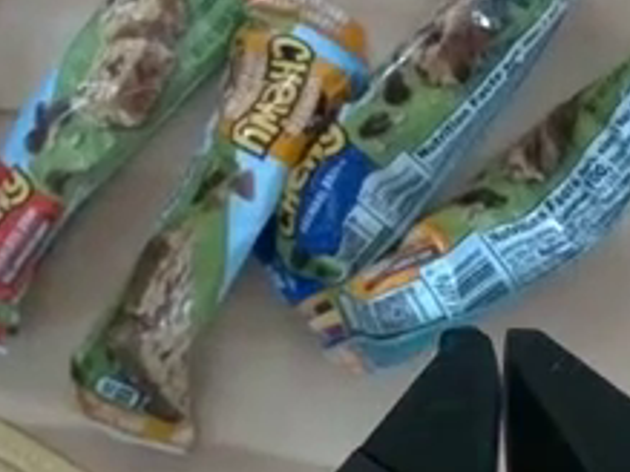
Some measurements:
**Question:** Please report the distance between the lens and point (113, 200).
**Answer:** about 274 mm

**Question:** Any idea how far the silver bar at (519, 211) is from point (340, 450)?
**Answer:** about 83 mm

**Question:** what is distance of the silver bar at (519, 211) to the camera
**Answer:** about 242 mm

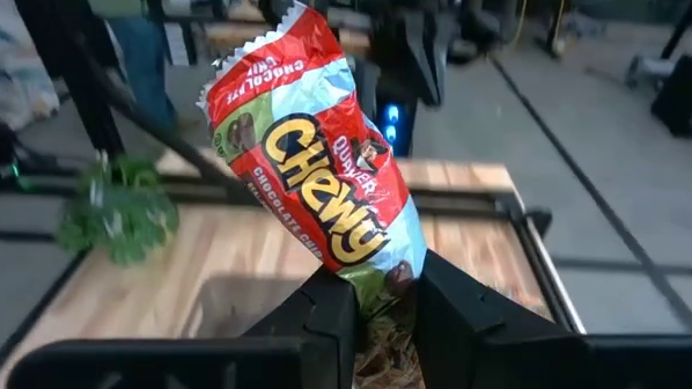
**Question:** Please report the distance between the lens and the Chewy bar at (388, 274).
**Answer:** about 82 mm

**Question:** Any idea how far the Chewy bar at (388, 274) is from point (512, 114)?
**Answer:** about 3246 mm

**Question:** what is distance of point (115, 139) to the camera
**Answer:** about 629 mm

